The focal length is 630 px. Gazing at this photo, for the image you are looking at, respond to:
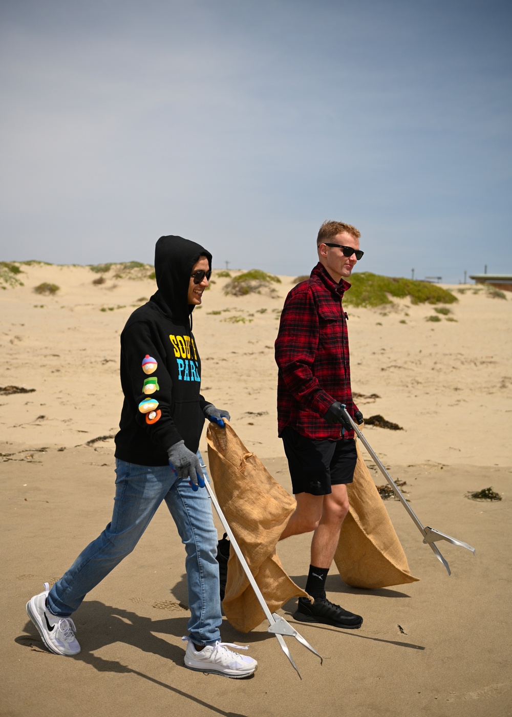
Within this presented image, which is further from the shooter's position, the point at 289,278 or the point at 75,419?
the point at 289,278

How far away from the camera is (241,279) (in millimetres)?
28922

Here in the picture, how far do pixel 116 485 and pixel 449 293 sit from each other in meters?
26.8

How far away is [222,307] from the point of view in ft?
82.4

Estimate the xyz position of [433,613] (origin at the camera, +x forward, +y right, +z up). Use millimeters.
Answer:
(3502, 986, -1416)

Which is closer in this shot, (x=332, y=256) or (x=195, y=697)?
(x=195, y=697)

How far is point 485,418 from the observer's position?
8.81m

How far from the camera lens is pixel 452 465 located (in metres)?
6.60

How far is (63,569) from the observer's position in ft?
12.9

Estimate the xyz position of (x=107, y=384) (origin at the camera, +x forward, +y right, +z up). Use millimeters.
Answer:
(10711, -2529, -440)

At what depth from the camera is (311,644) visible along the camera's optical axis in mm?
3160

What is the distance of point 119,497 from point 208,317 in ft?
58.6

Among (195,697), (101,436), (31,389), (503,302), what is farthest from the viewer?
(503,302)

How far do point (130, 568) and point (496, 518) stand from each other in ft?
9.38

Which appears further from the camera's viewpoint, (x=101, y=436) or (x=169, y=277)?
(x=101, y=436)

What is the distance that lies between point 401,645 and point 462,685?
0.40 m

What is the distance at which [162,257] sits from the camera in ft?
9.46

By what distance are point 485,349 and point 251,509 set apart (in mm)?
13619

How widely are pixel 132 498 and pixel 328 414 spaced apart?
1060 millimetres

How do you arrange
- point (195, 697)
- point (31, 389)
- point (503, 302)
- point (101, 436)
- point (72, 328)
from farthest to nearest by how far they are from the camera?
point (503, 302) > point (72, 328) > point (31, 389) > point (101, 436) > point (195, 697)

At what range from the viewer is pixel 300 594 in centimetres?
315

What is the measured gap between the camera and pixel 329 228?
353cm

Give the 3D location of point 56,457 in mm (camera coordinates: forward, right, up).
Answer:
(6594, -2093, -1032)
